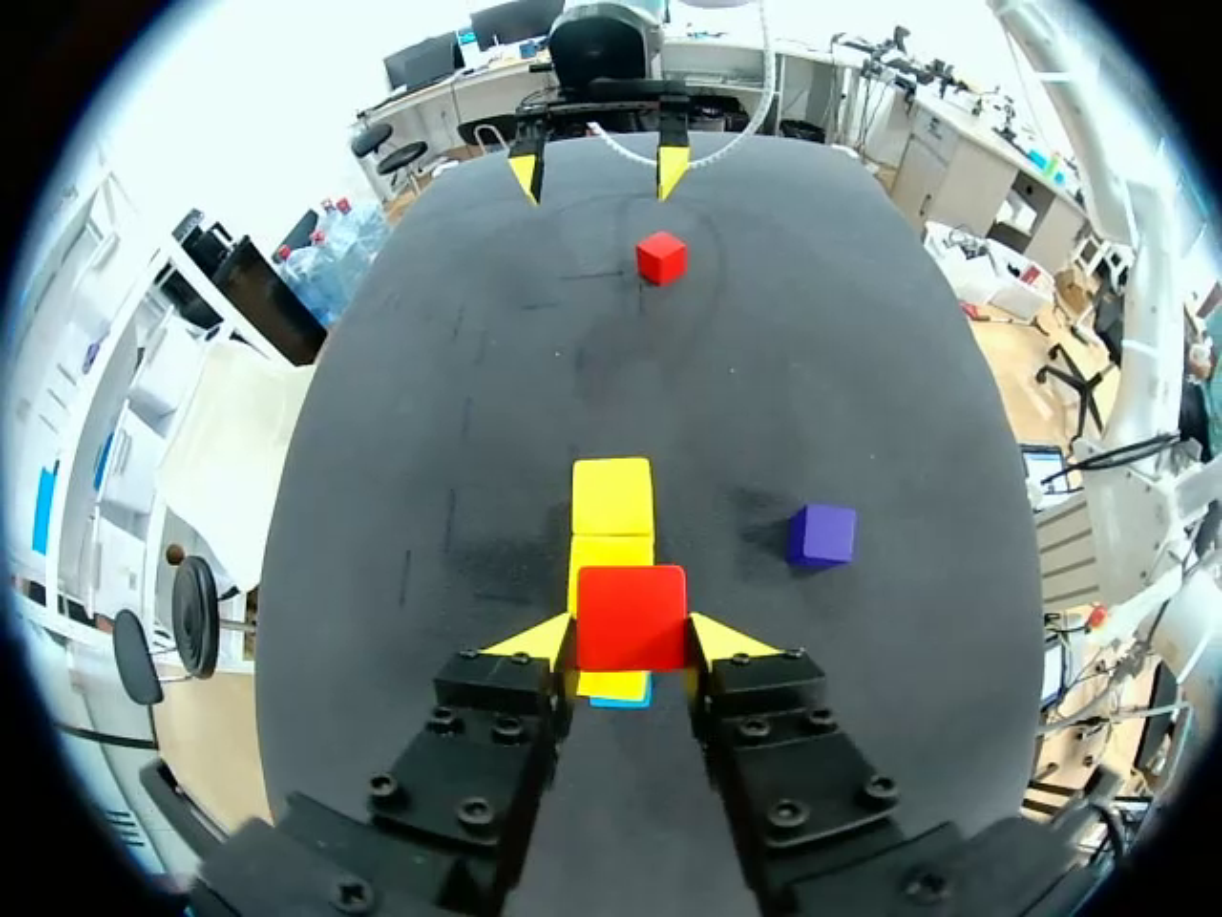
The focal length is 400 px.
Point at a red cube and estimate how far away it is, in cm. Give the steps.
Pixel: (634, 616)
Opposite edges: (577, 618), (688, 618)
Apparent size = 688 − 577 = 111 px
True size ≈ 3.1 cm
Distance = focal length × true size ÷ apparent size = 400 × 3.1 ÷ 111 = 11.2 cm
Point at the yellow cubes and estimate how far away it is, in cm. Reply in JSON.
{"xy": [615, 501], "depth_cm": 15.3}
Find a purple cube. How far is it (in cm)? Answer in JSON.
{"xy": [825, 535], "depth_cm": 19.7}
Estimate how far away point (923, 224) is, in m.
1.211
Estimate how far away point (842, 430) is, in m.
0.253
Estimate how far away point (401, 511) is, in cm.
25.7
